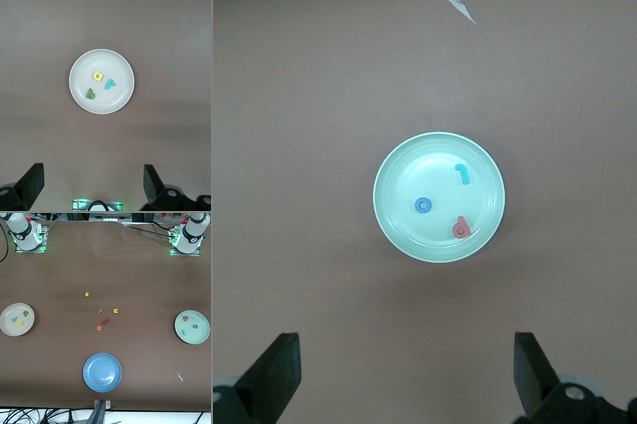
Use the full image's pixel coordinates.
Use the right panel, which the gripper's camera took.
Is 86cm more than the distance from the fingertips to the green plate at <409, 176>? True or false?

true

